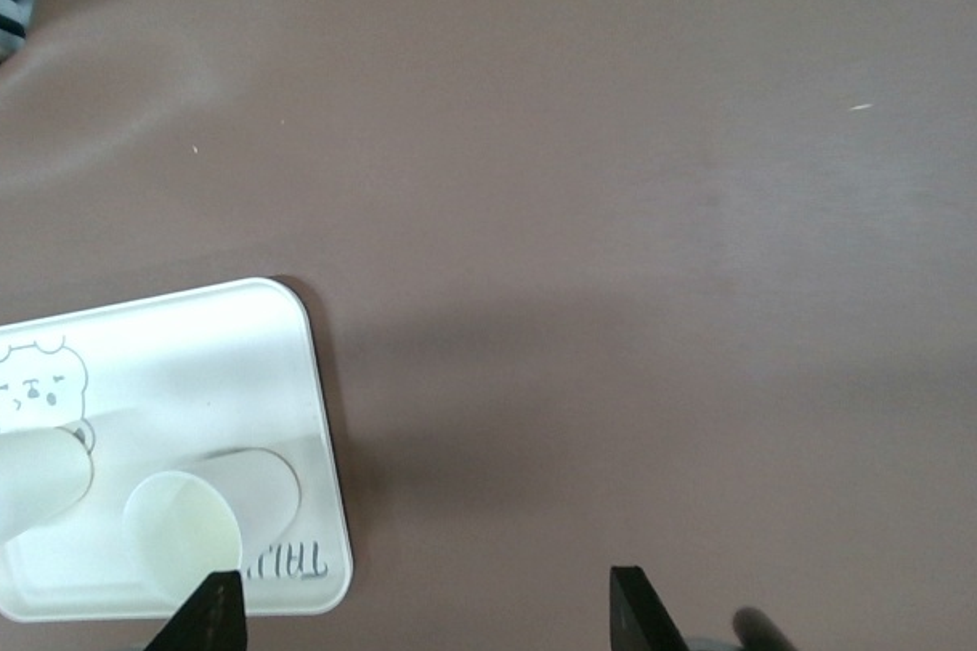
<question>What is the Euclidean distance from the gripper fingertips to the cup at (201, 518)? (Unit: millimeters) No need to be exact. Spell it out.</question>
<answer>two hundred forty-eight millimetres</answer>
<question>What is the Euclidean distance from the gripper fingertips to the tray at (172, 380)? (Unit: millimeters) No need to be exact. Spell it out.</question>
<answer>three hundred twenty-two millimetres</answer>
